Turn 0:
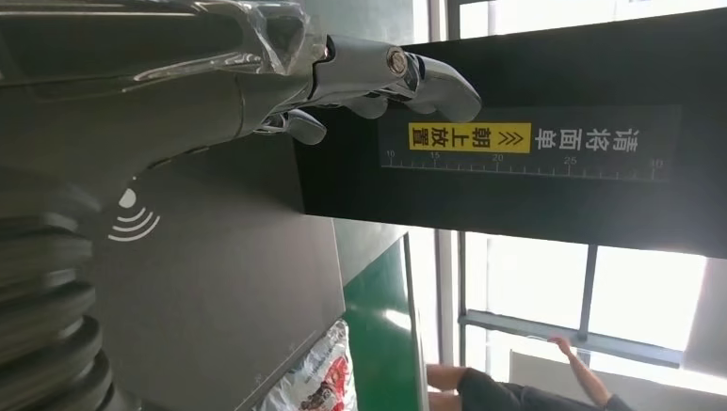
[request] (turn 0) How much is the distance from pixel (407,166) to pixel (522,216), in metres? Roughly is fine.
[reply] 0.10
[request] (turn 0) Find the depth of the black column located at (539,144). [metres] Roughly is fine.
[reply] 0.27
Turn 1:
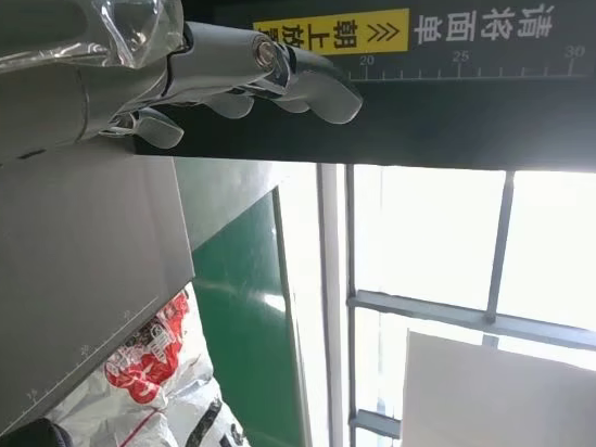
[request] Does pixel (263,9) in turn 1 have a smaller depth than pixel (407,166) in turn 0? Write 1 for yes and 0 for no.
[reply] 1
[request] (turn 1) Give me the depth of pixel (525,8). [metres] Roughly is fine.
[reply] 0.22
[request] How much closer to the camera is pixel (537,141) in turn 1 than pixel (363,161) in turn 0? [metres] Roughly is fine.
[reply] 0.10
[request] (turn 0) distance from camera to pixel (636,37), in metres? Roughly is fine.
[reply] 0.22
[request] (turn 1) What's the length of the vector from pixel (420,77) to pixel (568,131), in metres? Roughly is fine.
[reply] 0.07
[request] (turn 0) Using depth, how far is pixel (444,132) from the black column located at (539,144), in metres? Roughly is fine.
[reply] 0.07
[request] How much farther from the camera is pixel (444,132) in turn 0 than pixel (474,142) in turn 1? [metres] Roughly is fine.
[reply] 0.04
